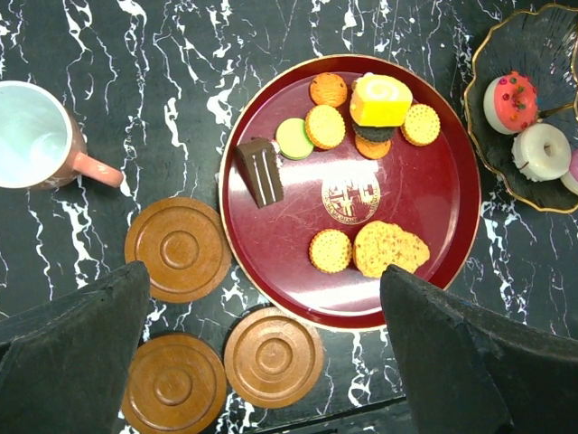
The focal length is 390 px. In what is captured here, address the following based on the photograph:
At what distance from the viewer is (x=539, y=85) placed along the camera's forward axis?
50.6cm

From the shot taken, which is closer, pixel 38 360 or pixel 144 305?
pixel 38 360

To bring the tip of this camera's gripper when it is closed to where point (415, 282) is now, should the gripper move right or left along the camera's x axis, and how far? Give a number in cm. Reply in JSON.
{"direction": "right", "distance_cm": 4.8}

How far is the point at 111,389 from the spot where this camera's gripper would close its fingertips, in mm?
65

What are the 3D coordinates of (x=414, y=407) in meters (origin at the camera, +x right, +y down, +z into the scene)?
(0.037, 0.056, 0.115)

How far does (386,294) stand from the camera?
5.57 inches

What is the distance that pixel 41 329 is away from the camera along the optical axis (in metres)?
0.08

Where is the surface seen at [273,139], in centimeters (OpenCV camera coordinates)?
(-1.8, -8.5, 42.9)

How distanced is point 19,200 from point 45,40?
165 millimetres

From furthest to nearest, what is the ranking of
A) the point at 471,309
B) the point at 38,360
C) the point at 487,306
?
the point at 487,306 > the point at 471,309 > the point at 38,360

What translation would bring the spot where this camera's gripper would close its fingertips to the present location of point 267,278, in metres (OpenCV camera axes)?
(-0.013, 0.048, 0.276)

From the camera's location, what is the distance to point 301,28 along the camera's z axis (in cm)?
44.6

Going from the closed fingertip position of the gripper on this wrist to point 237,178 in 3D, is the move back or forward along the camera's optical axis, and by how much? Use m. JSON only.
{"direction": "forward", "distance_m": 0.270}

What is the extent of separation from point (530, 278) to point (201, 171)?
43.0 cm

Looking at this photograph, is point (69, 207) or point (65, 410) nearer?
point (65, 410)

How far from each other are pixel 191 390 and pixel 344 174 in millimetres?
286

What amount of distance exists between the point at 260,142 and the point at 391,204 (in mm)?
175

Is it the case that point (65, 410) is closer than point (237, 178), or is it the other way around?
point (65, 410)

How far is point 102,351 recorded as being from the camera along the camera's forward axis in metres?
0.10

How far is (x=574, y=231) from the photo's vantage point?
0.53 metres

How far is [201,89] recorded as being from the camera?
41.9 cm

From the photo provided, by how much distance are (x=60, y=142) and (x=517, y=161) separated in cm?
50.9

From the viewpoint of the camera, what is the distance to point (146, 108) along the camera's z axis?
0.40 meters

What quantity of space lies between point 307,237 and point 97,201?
22.5 cm

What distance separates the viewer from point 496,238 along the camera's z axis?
497 mm

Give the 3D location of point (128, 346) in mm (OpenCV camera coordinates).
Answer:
(-52, 42, 123)

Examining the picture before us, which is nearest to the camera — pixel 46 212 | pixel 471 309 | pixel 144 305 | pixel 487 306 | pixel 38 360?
pixel 38 360
